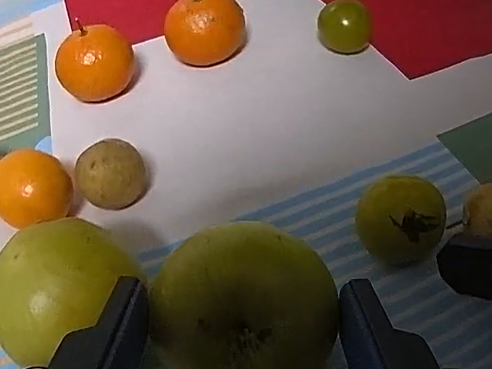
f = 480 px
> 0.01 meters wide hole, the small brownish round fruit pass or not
Nope.
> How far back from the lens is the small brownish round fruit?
0.175 meters.
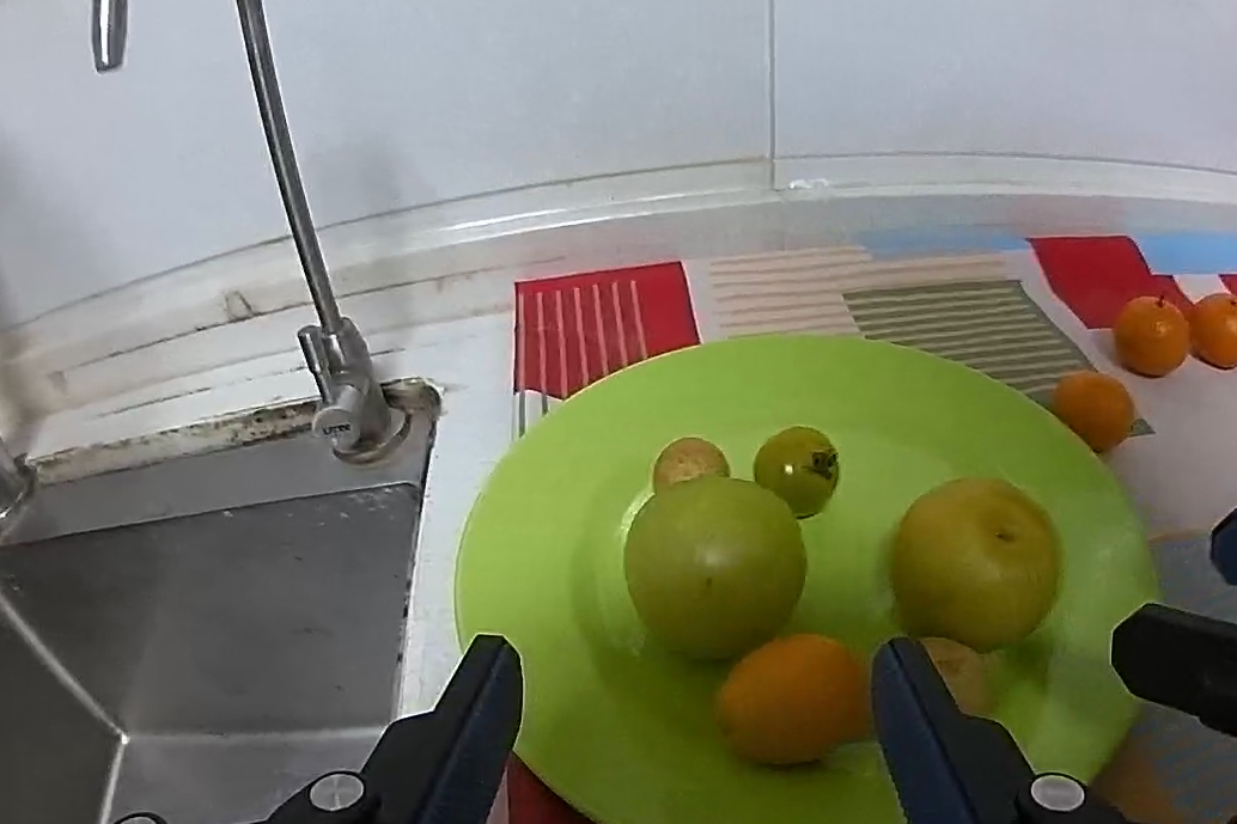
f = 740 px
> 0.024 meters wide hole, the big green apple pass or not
Nope.
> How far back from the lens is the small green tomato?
0.234 meters.
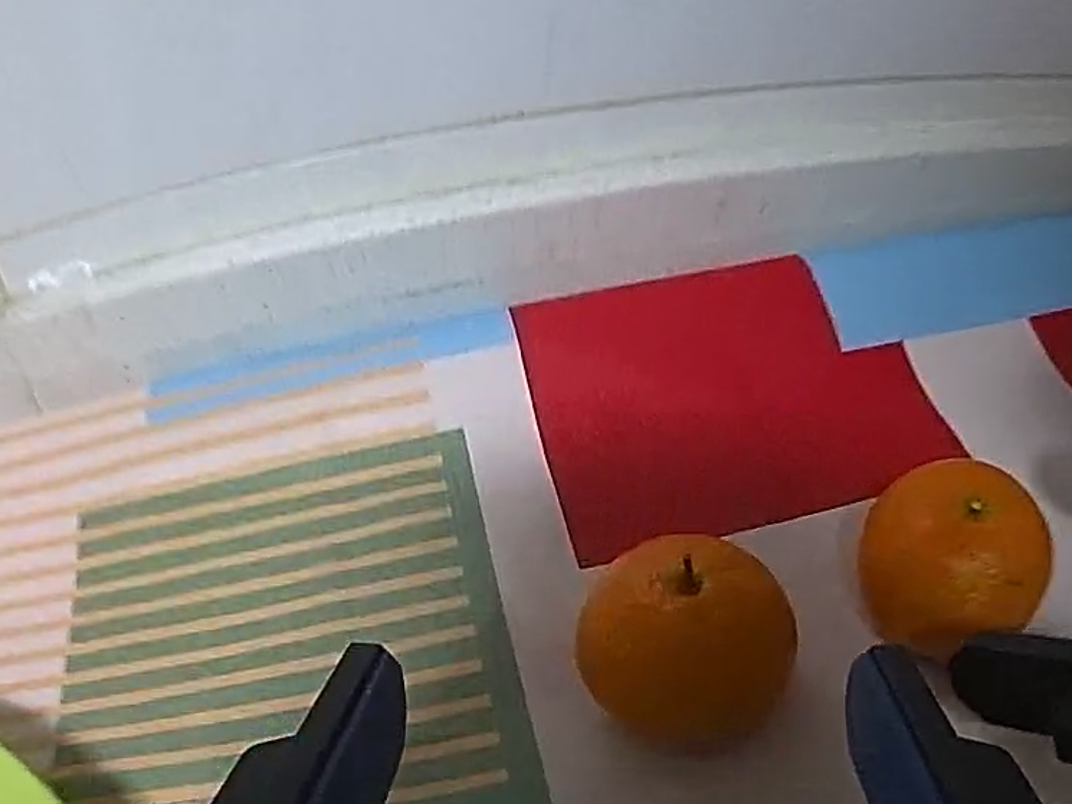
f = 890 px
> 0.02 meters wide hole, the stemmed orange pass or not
Nope.
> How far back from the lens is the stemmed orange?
0.147 meters.
